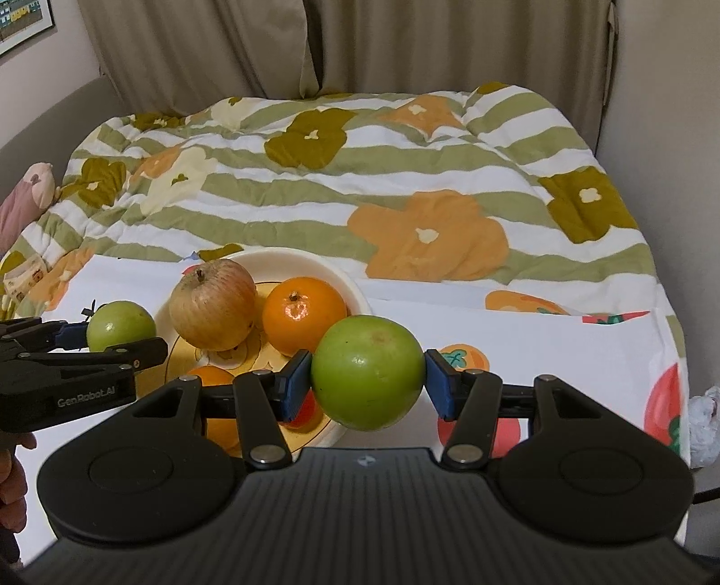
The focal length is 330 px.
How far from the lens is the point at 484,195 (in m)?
0.602

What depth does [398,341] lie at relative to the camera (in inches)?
4.85

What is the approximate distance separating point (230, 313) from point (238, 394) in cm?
15.3

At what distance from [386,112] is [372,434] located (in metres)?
0.929

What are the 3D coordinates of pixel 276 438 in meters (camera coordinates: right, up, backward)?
(-0.019, -0.034, -0.064)

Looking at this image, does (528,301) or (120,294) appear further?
(120,294)

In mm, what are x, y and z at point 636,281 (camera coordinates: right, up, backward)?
(424, -6, -396)

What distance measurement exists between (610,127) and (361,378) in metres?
1.271

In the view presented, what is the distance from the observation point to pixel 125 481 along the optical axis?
0.039 m

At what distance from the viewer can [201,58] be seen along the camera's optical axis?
3.368 ft

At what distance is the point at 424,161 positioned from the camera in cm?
67.3

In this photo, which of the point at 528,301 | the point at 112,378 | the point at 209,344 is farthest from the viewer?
the point at 528,301

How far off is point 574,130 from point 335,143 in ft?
2.062

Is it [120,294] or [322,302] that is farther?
[120,294]

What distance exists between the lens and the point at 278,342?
22.7 cm

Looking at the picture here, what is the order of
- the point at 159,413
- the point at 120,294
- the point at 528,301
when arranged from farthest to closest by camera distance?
the point at 120,294
the point at 528,301
the point at 159,413

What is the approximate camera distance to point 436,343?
0.251 metres

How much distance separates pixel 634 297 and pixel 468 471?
1.667 feet

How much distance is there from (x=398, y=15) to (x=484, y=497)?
1.230 m

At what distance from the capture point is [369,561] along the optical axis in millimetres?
33

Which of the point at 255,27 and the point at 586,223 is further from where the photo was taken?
the point at 255,27

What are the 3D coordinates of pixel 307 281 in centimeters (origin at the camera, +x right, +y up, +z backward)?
(-4.0, -0.3, -23.3)

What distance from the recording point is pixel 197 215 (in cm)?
72.0
